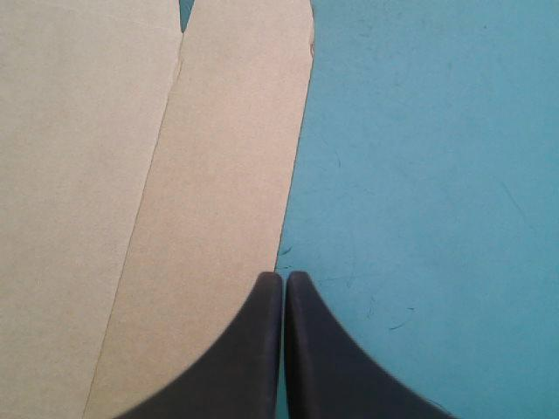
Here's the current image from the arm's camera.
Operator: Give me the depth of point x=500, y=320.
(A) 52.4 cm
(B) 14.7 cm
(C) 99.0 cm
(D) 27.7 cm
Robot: (D) 27.7 cm
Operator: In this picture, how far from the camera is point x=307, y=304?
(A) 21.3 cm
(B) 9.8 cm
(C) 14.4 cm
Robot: (B) 9.8 cm
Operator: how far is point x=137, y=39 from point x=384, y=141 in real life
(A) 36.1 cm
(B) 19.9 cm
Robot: (B) 19.9 cm
